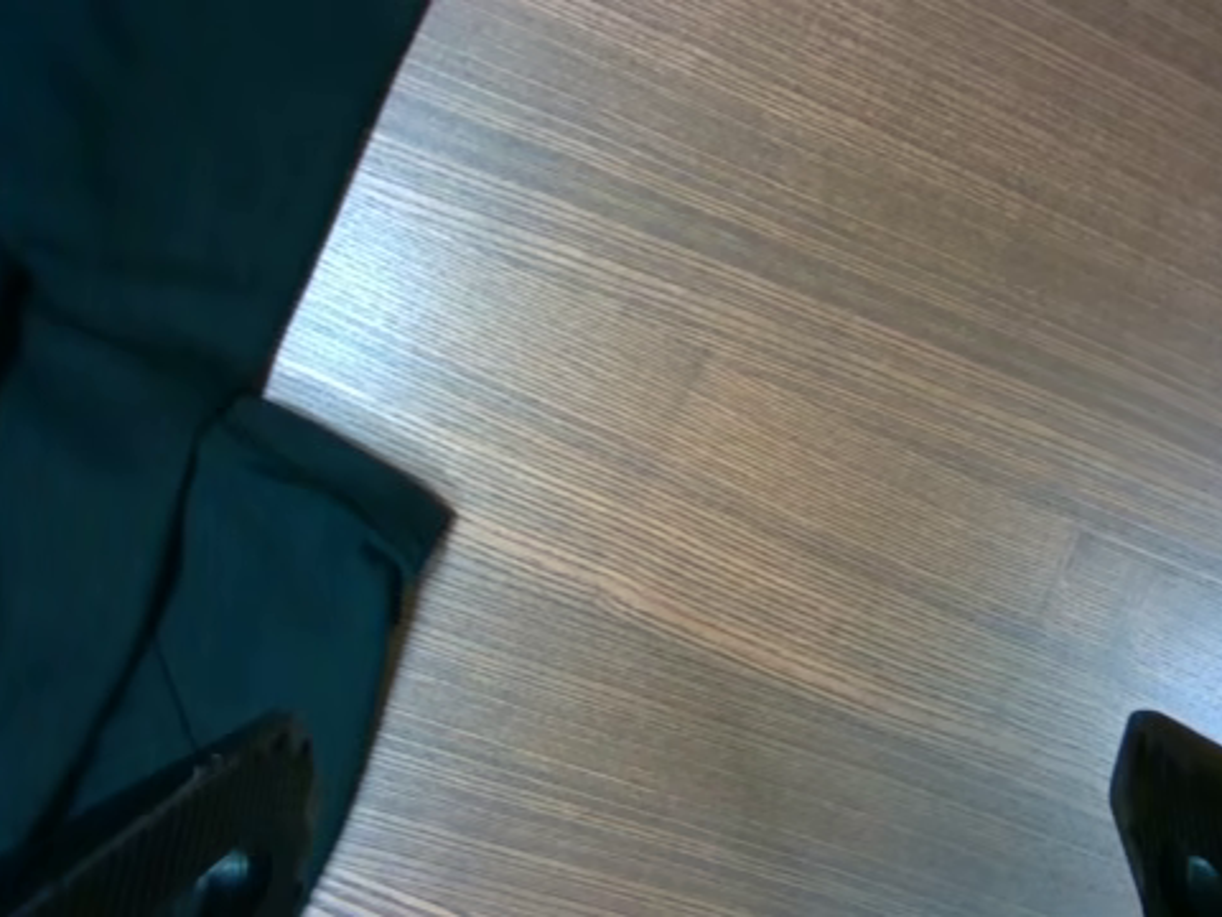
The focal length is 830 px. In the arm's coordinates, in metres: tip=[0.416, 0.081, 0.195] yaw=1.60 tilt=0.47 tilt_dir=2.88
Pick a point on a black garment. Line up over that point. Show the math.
Black garment: at (169, 548)
Going straight down, the gripper lands at: (636, 546)
Offset right in the image ≈ -0.150 m
Offset up in the image ≈ 0.002 m
Image right, in the arm's axes = (cos(yaw), sin(yaw)) = (cos(1.60), sin(1.60)) = (-0.029, 1.000)
Image up, in the arm's axes = (-sin(yaw), cos(yaw)) = (-1.000, -0.029)
Move = offset right * image right + offset up * image up = -0.150 * (-0.029, 1.000) + 0.002 * (-1.000, -0.029) = (0.002, -0.150) m
New position = tip + move = (0.416, 0.081) + (0.002, -0.150) = (0.418, -0.069) m
Length of the move = sqrt(0.002^2 + (-0.150)^2) = 0.150 m
Already lined up (within 0.02 m)? 0.150 >= 0.02, so no
